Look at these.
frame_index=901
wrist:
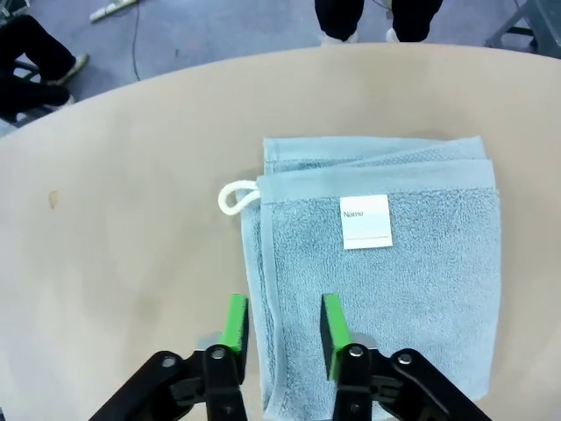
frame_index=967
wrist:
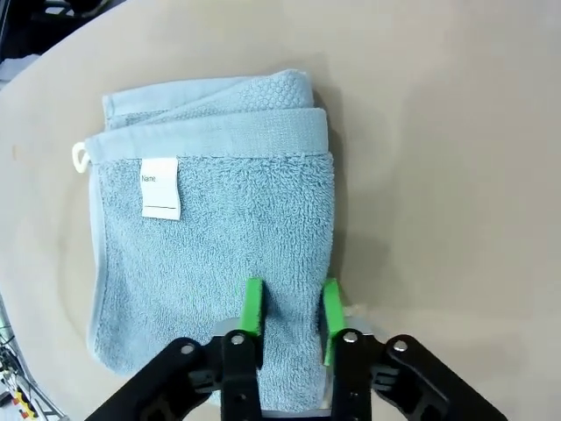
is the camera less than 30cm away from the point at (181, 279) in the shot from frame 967 Yes
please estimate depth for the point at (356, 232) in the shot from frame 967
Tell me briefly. It's roughly 14.6cm from the lens.
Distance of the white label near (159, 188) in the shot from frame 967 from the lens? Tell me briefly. Around 15.8cm.
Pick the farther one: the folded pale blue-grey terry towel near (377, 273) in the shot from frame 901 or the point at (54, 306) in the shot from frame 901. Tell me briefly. I think the point at (54, 306) in the shot from frame 901.
